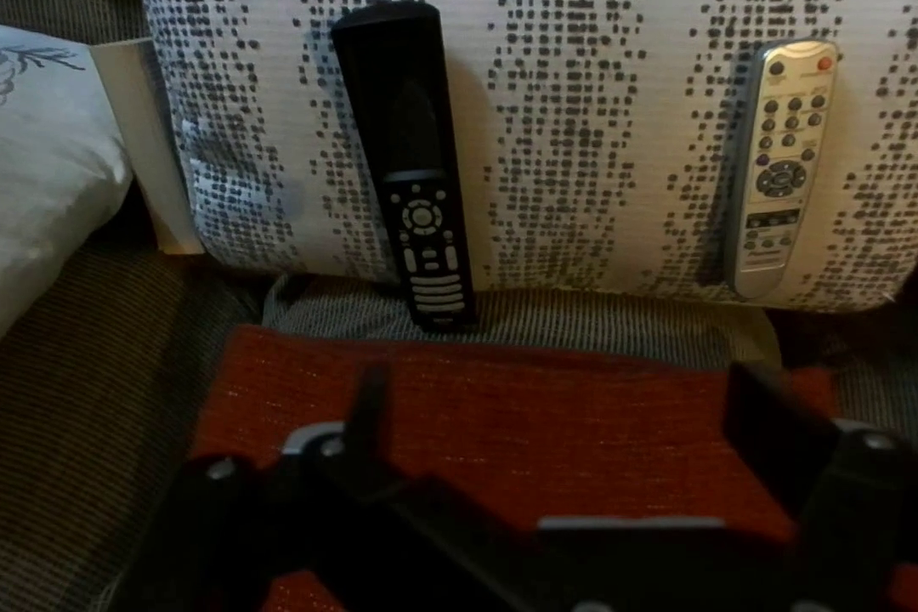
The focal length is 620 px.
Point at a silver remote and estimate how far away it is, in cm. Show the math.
Position in the image: (783, 126)
Opposite edges: (748, 299), (801, 40)
Span in pixels = √((801 - 748)² + (299 - 40)²) = 264 px
True span ≈ 17.0 cm
Distance from the camera = focal length × true span / span in pixels = 620 × 17.0 / 264 = 39.9 cm
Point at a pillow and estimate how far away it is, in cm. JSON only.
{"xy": [12, 164], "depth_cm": 44.1}
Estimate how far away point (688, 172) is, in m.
0.398
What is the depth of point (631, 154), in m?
0.392
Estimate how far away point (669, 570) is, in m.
0.086
